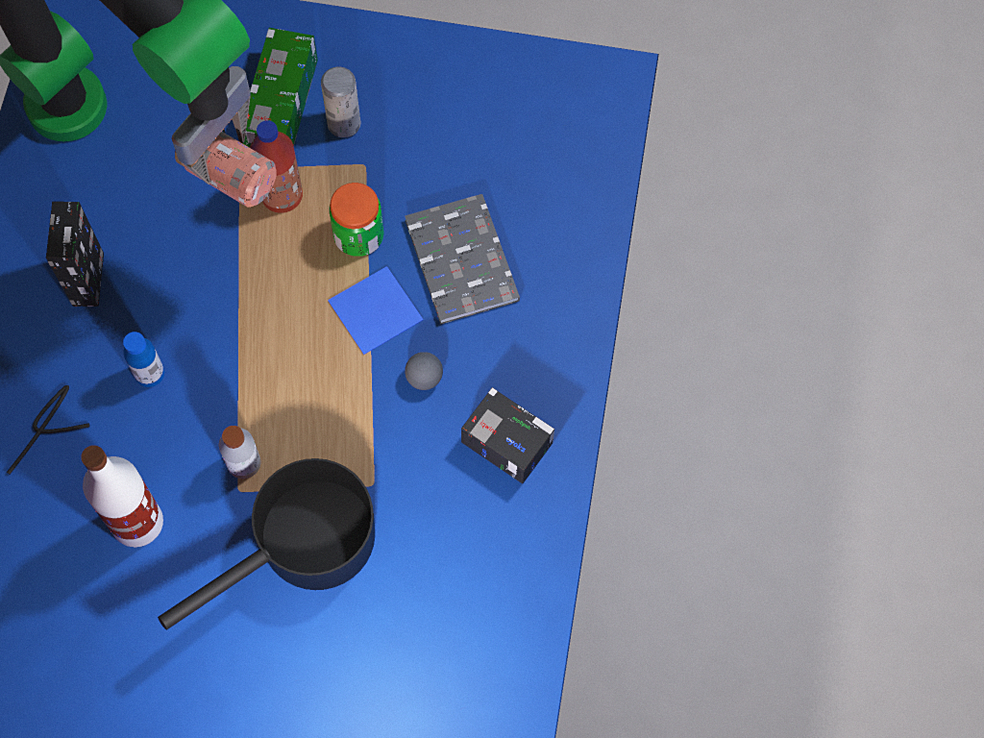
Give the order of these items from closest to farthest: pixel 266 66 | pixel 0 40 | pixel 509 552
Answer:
1. pixel 509 552
2. pixel 266 66
3. pixel 0 40

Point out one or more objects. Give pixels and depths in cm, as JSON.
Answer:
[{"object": "pot", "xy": [301, 532], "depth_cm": 239.8}, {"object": "jar", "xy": [356, 219], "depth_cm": 246.8}]

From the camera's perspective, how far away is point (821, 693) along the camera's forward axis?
311.3cm

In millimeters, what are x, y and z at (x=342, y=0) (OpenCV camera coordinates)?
(-330, -814, 3659)

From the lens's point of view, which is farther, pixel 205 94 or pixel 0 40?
pixel 0 40

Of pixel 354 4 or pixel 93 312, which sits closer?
pixel 93 312

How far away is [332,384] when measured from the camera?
2.487m

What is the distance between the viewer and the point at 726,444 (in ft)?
10.797

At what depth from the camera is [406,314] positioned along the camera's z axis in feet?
8.290

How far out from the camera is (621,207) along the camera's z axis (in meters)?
2.601

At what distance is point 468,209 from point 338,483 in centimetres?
48.2

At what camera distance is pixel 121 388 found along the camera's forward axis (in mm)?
2481

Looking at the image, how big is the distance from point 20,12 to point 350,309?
64.0 cm

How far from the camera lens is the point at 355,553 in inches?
94.00

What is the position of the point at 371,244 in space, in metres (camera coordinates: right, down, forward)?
(-0.185, -0.191, 2.535)

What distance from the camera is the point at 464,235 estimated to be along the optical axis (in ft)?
8.407

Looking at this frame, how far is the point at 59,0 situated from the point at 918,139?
1825mm

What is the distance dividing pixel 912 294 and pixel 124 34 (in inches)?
66.01
